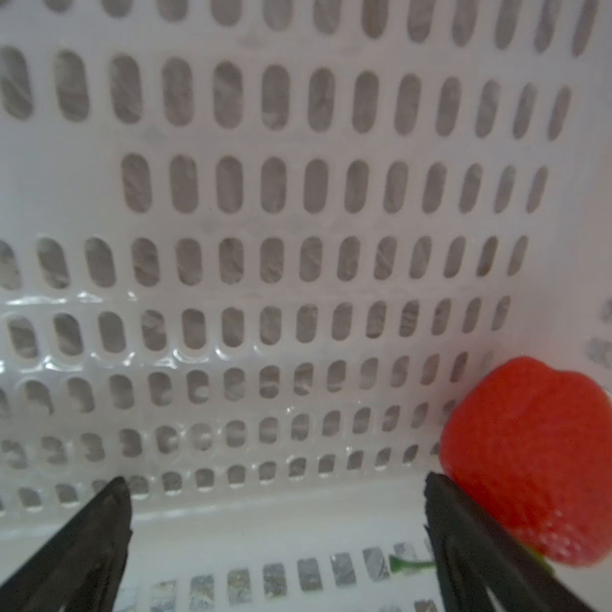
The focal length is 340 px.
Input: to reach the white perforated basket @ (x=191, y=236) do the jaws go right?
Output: no
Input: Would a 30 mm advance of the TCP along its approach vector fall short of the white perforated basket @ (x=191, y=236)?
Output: no
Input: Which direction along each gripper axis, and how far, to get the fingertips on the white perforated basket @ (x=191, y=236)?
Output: 22 mm left; 64 mm up; 17 mm forward
